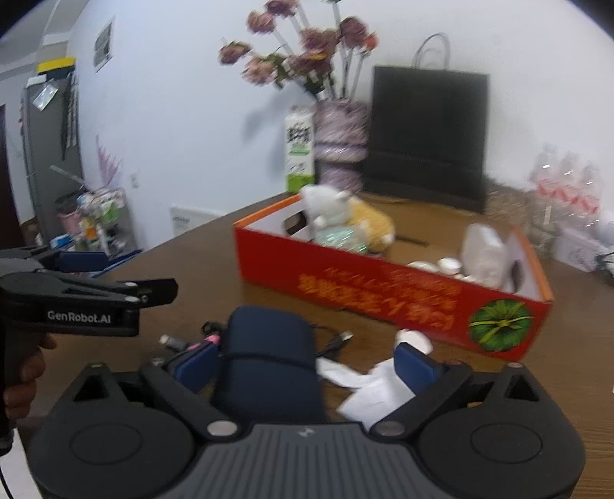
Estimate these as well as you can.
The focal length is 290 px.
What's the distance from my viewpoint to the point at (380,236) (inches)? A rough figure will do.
Approx. 14 in
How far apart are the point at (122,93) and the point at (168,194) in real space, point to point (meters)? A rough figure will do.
Approx. 0.77 m
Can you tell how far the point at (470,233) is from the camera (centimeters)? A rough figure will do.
Approx. 34 cm
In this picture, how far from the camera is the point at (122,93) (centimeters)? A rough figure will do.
Approx. 113 cm
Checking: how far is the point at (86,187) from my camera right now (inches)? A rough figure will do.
Approx. 73 in
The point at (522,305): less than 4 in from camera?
No
